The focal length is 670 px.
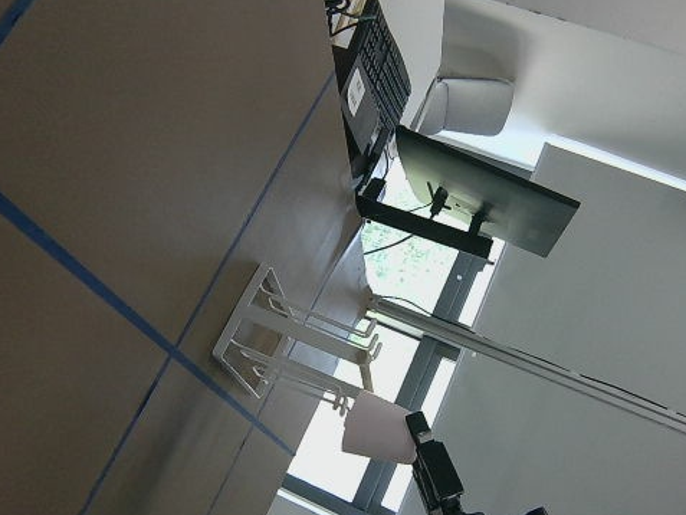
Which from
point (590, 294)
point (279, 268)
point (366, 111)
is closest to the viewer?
point (279, 268)

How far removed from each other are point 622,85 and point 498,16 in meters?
0.508

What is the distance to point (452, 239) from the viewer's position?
1.312 meters

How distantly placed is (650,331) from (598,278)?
11.19 inches

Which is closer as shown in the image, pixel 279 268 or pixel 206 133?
pixel 206 133

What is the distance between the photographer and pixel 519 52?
2.475 m

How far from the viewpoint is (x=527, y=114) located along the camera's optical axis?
2.771 m

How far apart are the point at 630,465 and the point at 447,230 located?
1.680 meters

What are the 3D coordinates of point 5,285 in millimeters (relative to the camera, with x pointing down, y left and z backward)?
(18, 221, -441)

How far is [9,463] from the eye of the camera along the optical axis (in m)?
0.509

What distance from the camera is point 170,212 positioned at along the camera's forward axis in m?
0.601

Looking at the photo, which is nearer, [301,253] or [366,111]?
[301,253]

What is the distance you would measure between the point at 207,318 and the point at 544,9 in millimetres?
1954

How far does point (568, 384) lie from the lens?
142.2 centimetres

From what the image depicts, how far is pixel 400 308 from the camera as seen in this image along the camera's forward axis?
4.985 feet

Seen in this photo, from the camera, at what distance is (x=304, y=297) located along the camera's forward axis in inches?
42.03

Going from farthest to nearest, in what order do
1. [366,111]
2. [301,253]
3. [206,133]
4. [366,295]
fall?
1. [366,295]
2. [366,111]
3. [301,253]
4. [206,133]

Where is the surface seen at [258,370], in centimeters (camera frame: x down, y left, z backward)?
(16.4, 12.3, -96.9)

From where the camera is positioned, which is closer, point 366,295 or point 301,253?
point 301,253

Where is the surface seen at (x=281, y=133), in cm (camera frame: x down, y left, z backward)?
(-14.0, 6.9, -76.1)

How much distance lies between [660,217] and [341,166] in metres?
2.122

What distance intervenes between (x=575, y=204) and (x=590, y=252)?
179.1 centimetres

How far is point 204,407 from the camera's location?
2.770 feet
